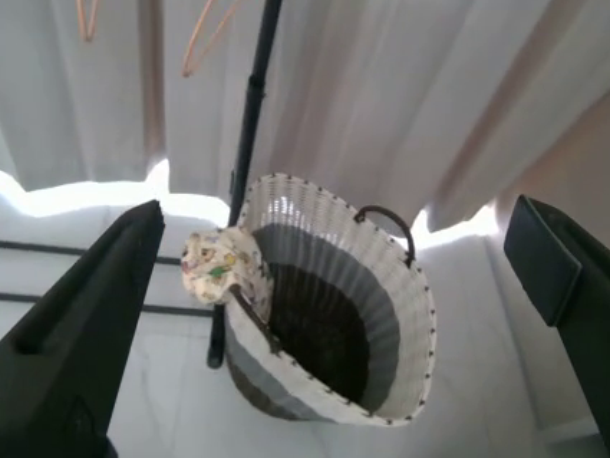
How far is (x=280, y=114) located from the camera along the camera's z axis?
112.1 centimetres

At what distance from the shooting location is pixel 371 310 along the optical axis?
1.10 m

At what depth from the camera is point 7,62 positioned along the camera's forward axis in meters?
0.99

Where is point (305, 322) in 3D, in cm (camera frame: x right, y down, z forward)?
(0.0, 25.0, 126.4)

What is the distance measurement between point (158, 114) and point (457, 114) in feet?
2.43

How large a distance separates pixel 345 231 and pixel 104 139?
0.69 meters

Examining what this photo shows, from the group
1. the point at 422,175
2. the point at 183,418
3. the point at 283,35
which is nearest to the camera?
the point at 283,35

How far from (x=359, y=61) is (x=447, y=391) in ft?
2.98

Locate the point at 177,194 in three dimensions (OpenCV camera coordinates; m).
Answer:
(-0.381, -0.104, 1.387)

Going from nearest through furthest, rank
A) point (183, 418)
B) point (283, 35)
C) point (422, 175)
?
point (283, 35), point (183, 418), point (422, 175)

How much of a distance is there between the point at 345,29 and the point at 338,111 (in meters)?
0.21

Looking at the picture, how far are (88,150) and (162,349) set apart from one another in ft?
1.85

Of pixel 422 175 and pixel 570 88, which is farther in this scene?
pixel 422 175

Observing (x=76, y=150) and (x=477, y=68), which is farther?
(x=76, y=150)

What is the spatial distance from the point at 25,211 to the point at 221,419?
778mm

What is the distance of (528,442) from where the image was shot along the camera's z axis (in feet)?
4.19

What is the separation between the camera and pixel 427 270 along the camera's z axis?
58.52 inches

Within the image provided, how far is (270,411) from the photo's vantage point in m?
1.11

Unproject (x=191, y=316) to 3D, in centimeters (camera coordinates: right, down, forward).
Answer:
(-30.2, 23.2, 124.1)

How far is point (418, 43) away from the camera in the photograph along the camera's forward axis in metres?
0.96

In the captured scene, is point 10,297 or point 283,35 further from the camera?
point 10,297

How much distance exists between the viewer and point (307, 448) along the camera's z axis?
44.84 inches

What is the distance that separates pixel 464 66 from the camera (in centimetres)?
101.9
